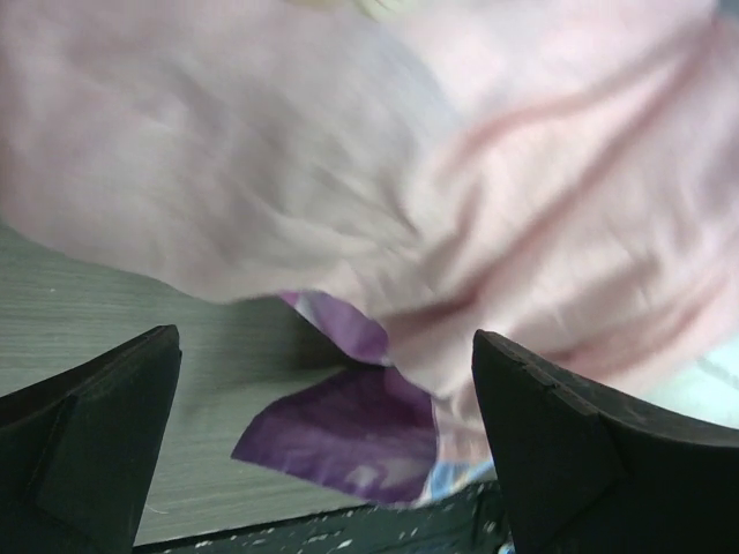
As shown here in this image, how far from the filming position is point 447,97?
0.485ft

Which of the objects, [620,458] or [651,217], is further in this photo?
[651,217]

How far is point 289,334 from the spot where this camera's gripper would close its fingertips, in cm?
25.3

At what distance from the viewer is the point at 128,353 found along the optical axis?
0.376ft

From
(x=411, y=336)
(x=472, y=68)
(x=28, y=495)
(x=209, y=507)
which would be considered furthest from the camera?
(x=209, y=507)

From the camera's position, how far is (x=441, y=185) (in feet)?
0.538

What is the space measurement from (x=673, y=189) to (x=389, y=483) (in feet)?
0.682

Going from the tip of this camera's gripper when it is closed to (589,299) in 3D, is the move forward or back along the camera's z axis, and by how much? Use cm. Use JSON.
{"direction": "forward", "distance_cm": 4.5}

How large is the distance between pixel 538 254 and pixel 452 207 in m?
0.039

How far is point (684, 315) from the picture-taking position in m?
0.192

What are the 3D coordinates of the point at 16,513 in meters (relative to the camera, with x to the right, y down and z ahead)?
(-0.052, 0.035, 0.069)

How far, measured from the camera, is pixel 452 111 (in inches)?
5.90

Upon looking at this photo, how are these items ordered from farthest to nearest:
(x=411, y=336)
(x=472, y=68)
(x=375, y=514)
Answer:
(x=375, y=514) → (x=411, y=336) → (x=472, y=68)

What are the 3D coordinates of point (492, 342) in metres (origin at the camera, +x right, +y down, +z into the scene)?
(0.033, 0.018, 0.136)

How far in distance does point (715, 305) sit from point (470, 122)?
0.120 meters

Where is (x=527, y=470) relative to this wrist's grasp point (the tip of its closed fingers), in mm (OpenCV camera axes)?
(48, 23, -38)

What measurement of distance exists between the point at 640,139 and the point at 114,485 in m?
0.193

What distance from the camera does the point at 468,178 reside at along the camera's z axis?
16.8cm

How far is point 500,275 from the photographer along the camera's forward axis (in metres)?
0.191

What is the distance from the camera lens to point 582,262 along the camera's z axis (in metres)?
0.186

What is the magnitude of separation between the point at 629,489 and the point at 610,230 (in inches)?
5.01

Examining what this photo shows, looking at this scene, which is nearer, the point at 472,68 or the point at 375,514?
the point at 472,68

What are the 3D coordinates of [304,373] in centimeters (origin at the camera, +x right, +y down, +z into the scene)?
(-5.4, 7.9, 40.7)

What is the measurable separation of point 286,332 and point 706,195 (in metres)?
0.290

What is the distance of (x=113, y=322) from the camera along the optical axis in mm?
314

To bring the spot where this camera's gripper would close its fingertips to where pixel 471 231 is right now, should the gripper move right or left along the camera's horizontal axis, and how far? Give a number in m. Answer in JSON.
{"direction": "right", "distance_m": 0.050}

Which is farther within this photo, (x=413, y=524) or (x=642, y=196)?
(x=413, y=524)
